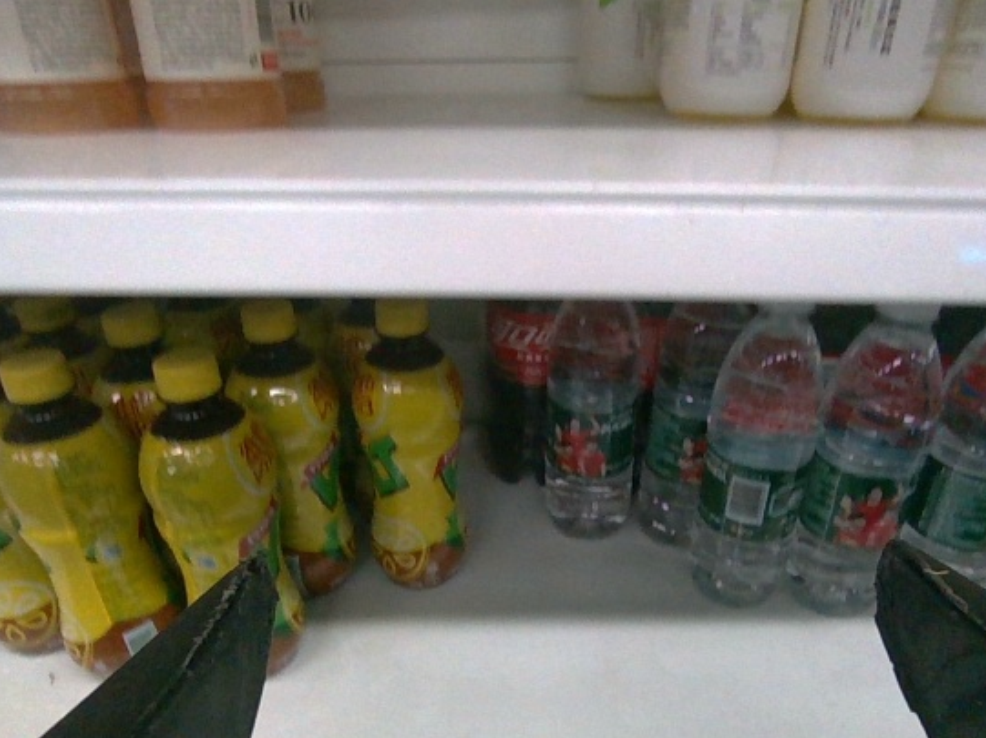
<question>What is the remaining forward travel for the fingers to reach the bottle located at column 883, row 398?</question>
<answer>Around 0.279 m forward.</answer>
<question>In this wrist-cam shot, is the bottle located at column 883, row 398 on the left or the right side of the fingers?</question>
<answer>The bottle located at column 883, row 398? right.</answer>
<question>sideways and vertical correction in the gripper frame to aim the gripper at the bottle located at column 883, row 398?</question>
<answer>The gripper should go 0.203 m right and 0.125 m down.</answer>
